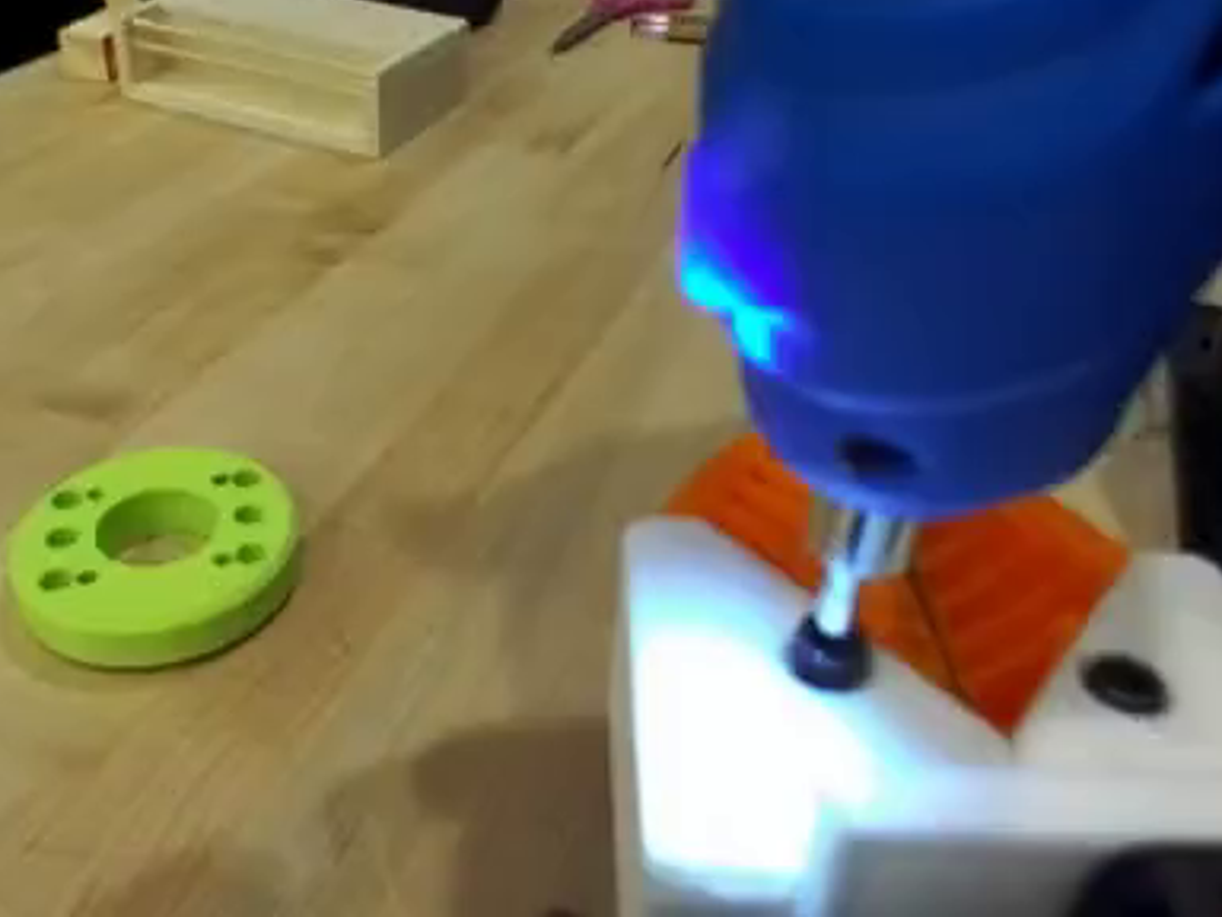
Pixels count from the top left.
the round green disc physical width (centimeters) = 8.7
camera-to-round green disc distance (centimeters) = 38.8
